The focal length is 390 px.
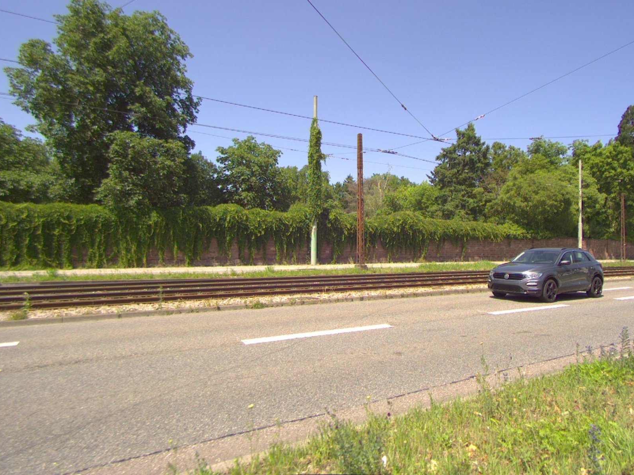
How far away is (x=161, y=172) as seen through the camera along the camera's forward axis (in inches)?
837

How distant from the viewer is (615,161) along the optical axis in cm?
4301

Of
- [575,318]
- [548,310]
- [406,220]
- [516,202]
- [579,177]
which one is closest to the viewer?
[575,318]

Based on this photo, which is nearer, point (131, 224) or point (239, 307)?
point (239, 307)

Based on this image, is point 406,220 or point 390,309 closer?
point 390,309

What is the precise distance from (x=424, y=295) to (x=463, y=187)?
47.5 metres

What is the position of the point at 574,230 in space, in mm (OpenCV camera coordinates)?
(28655, -736, 42204)

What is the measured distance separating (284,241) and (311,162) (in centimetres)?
503

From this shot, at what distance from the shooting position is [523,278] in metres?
11.6

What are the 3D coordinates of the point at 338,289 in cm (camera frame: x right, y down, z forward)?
(71, 165, 1293)

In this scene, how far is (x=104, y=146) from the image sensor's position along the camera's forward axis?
23.3m

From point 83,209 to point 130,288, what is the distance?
9864 millimetres

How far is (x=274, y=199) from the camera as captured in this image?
28.6 meters

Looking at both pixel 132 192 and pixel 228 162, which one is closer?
pixel 132 192

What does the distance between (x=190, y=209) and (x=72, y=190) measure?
22.2ft

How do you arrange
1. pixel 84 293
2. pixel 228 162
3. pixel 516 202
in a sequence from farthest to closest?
pixel 516 202
pixel 228 162
pixel 84 293

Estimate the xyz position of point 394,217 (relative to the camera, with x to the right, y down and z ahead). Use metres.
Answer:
(5.67, -1.39, 28.23)

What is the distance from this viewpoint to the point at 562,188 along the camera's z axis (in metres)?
36.4

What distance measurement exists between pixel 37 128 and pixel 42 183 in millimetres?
2922

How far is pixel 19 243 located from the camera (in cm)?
1781

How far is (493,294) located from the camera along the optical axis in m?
11.8

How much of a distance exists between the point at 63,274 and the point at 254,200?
594 inches

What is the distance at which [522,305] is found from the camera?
9.55 m
